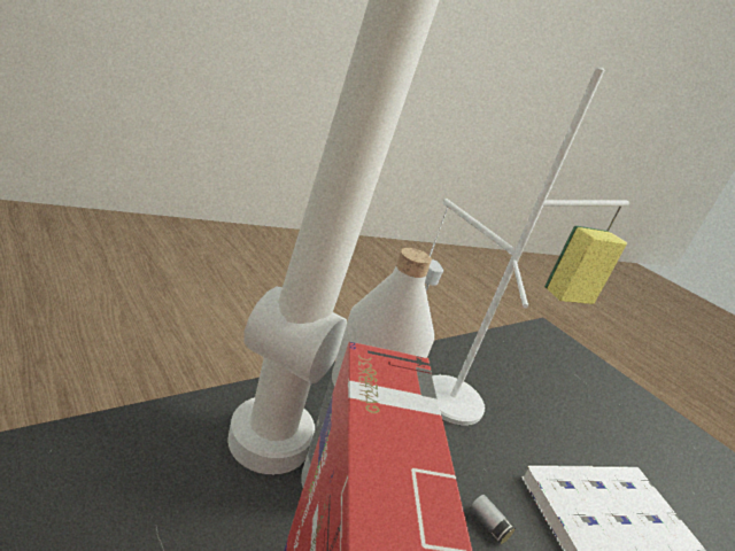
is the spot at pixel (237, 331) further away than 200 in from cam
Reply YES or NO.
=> NO
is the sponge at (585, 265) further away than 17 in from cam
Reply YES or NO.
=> YES
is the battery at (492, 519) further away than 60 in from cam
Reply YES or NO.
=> NO
